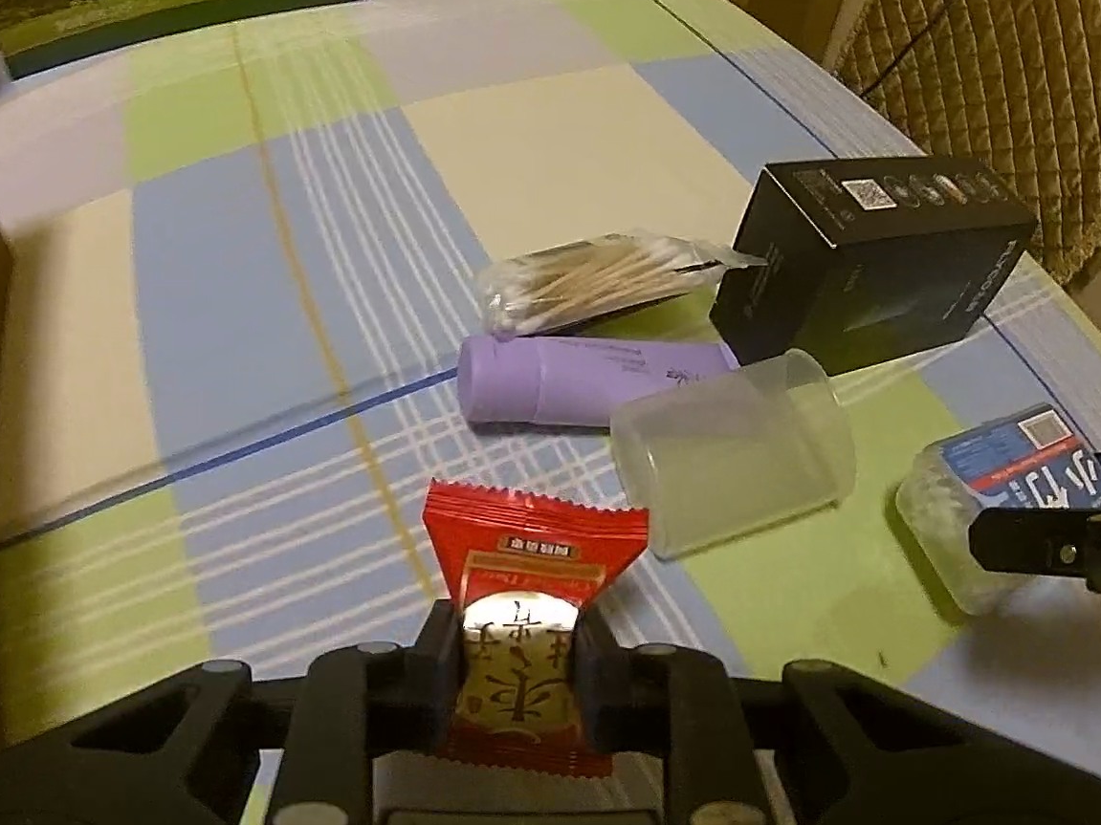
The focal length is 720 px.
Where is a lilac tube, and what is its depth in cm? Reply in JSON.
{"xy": [563, 382], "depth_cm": 22.9}
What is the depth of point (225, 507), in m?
0.218
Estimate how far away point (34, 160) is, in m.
0.307
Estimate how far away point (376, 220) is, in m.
0.291
